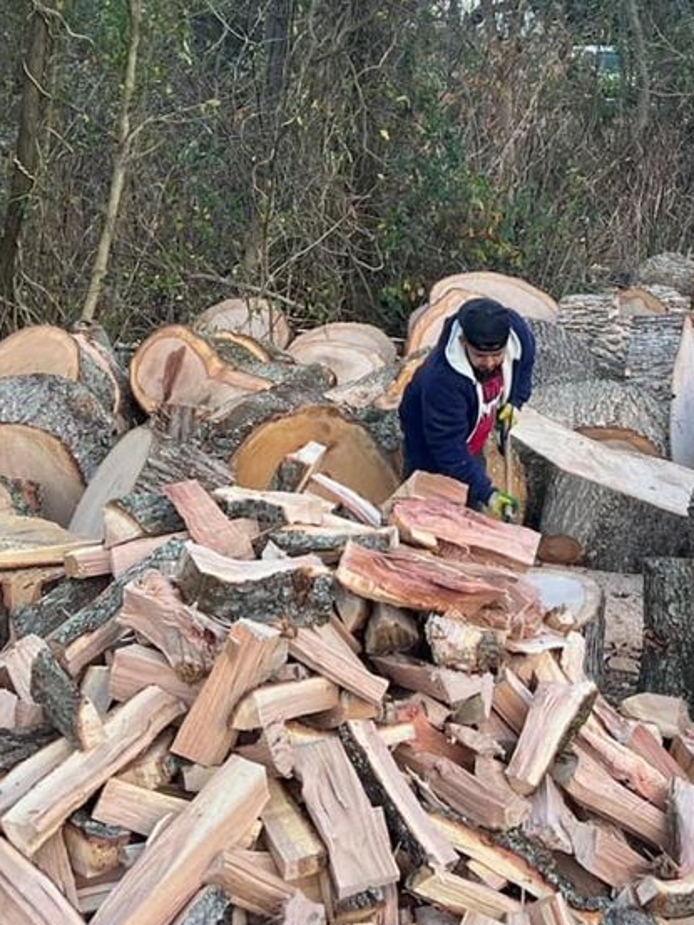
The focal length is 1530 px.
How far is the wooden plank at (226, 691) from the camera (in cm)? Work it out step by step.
Endpoints: (267, 625), (194, 765)
Real span ≈ 37.6 cm
Apparent span = sqrt((267 - 194)^2 + (765 - 625)^2) = 158 px
Distance from the camera = focal length * real span / apparent span = 1530 * 37.6 / 158 = 364.1 cm
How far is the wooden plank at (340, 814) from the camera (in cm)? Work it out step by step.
Endpoints: (319, 735), (374, 907)
Real span ≈ 42.0 cm
Apparent span = sqrt((374 - 319)^2 + (907 - 735)^2) = 181 px
Distance from the camera = focal length * real span / apparent span = 1530 * 42.0 / 181 = 355.0 cm
